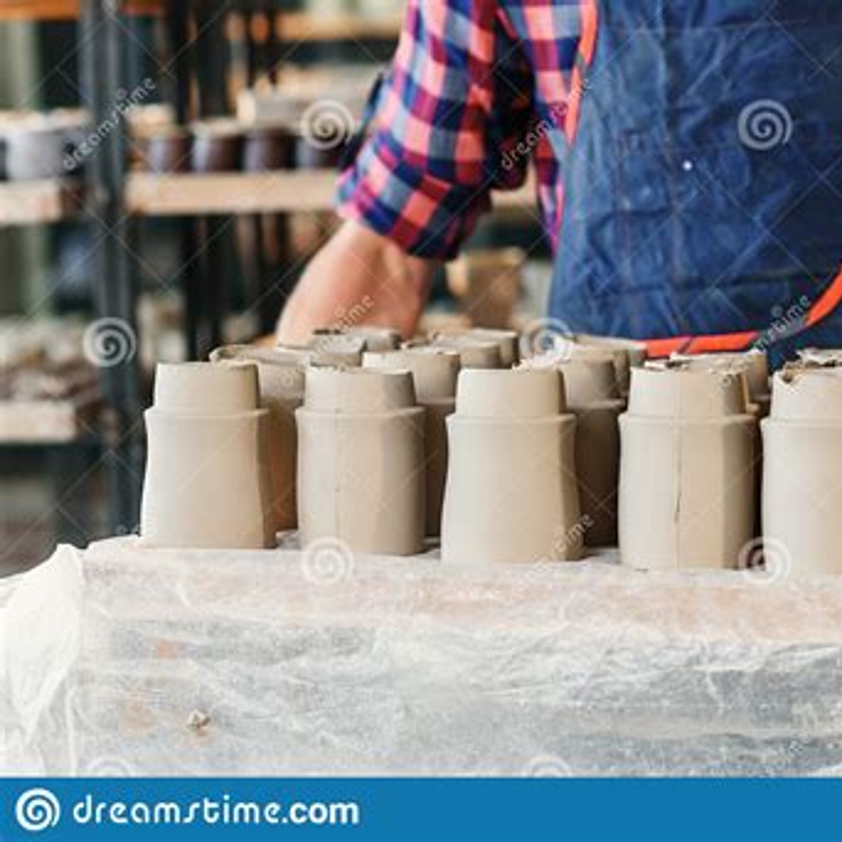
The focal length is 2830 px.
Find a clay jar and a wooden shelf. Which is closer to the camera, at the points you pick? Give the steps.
Clay jar: at (830, 476), depth ≈ 185.8 cm
Wooden shelf: at (249, 195), depth ≈ 344.9 cm
Compare the depths: 185.8 < 344.9
Closer to the camera: clay jar
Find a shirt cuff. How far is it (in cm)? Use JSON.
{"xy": [409, 205], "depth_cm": 253.2}
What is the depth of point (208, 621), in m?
1.864
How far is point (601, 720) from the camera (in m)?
1.829
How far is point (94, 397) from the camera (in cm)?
354.6
